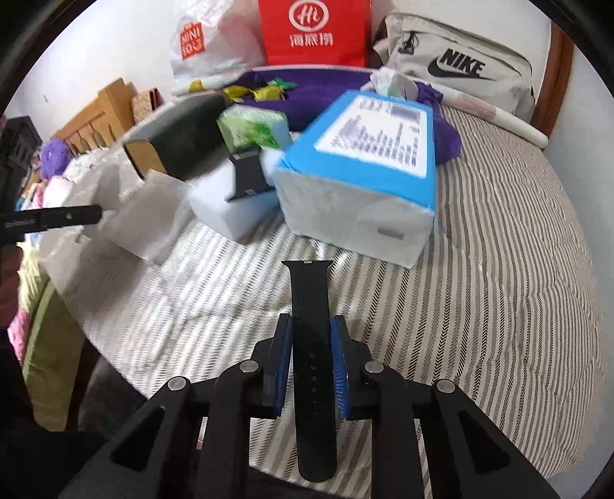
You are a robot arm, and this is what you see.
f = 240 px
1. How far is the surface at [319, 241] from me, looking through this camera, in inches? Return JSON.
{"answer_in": 6.4}
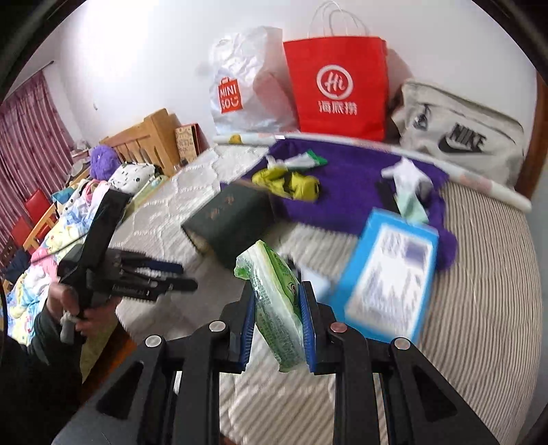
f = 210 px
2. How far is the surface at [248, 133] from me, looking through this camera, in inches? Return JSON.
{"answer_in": 20.8}
